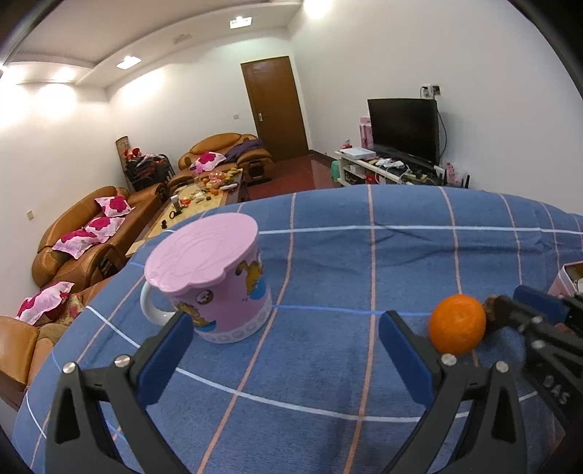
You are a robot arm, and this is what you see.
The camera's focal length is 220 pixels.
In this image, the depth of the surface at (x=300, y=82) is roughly 3.292 m.
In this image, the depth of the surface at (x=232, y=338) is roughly 0.178 m.
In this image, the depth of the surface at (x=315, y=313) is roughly 0.192 m.
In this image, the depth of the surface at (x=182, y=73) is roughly 2.755 m.
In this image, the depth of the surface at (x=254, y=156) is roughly 2.917 m.
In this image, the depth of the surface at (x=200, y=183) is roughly 1.859 m.
